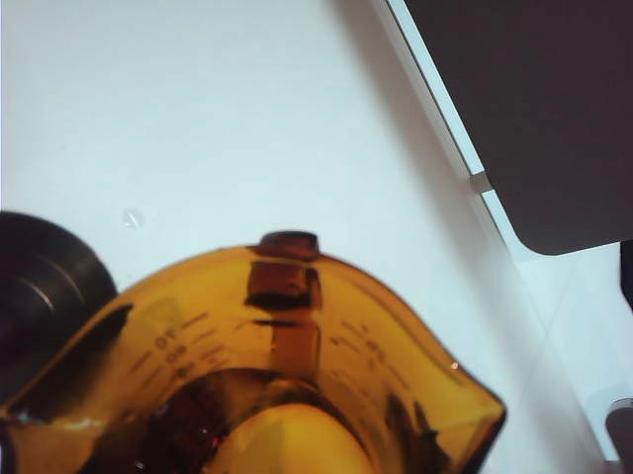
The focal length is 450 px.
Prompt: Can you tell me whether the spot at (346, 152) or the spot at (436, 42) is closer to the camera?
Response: the spot at (346, 152)

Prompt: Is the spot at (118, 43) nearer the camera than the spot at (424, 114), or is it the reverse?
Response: the spot at (118, 43)

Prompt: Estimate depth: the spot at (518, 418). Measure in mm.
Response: approx. 443 millimeters

